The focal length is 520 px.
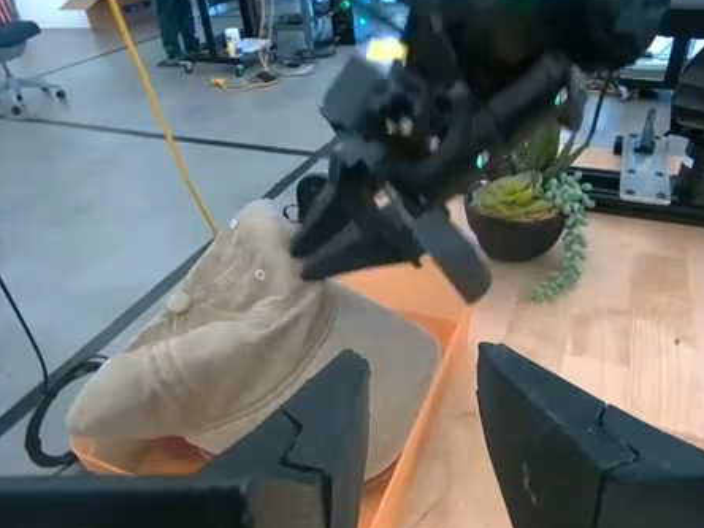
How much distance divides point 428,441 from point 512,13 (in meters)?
0.27

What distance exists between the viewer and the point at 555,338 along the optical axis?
41.1 centimetres

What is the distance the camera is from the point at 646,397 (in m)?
0.36

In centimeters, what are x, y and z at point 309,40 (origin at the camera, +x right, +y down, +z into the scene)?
(-37.5, -201.2, 464.2)

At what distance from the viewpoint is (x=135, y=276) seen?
2.09 m

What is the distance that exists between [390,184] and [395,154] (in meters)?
0.02

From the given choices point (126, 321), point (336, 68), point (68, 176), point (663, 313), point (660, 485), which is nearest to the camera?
point (660, 485)

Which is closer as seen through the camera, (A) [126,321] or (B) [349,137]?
(B) [349,137]

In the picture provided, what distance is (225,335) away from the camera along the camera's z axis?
0.991 ft

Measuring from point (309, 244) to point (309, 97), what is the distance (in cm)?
355.4

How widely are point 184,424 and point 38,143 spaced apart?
12.401 ft

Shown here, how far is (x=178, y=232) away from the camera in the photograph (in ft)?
7.68

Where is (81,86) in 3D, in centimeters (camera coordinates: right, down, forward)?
(-229.3, -150.8, 442.7)

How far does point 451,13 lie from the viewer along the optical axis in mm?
265

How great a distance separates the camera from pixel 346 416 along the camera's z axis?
0.07m

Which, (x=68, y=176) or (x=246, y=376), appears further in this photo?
(x=68, y=176)

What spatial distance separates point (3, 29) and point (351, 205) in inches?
183.66

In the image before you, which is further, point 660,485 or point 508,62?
point 508,62

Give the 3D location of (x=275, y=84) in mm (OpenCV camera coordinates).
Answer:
(-591, -1383, 3995)

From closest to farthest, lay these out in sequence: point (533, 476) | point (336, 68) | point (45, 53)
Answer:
point (533, 476)
point (336, 68)
point (45, 53)

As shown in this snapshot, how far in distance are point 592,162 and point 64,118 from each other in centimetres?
409.3

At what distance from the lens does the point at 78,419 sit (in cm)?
29.5

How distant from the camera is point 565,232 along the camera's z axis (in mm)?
484
